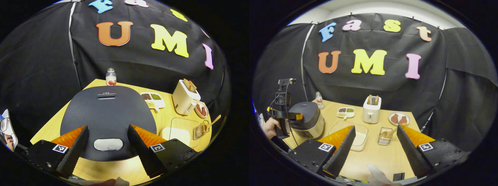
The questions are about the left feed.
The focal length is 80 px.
camera to point (x=65, y=125) distance pls
A: 12.6 cm
B: 6.1 cm
Answer:
A: 12.6 cm
Please estimate how far point (x=84, y=38) lies from point (x=65, y=125).
A: 80.5 cm
B: 147.1 cm
Answer:
A: 80.5 cm
So how far away from us is point (x=142, y=35) in this picture?
A: 48.2 cm
B: 84.2 cm
Answer:
A: 48.2 cm
